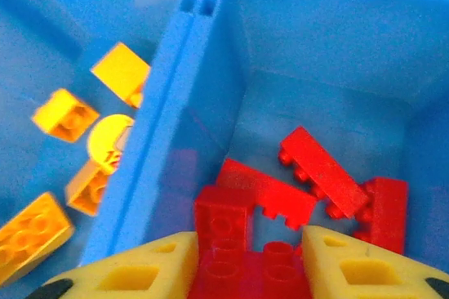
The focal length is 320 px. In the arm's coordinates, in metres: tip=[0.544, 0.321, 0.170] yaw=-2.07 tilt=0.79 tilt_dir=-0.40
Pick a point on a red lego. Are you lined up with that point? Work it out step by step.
Red lego: pixel (244, 291)
Going straight down, the gripper lands at: (248, 244)
Error right in the picture: about -0.001 m
Error up in the picture: about -0.011 m
Picture right, in the arm's axes = (cos(yaw), sin(yaw)) = (cos(-2.07), sin(-2.07)) = (-0.479, -0.878)
Picture up, in the arm's axes = (-sin(yaw), cos(yaw)) = (0.878, -0.479)
Move = error right * picture right + error up * picture up = -0.001 * (-0.479, -0.878) + (-0.011) * (0.878, -0.479) = (-0.009, 0.006) m
Goal = tip + move = (0.544, 0.321) + (-0.009, 0.006) = (0.535, 0.327) m
Distance to move = sqrt((-0.009)^2 + 0.006^2) = 0.011 m
Lined up (within 0.02 m)? 0.011 < 0.02, so yes
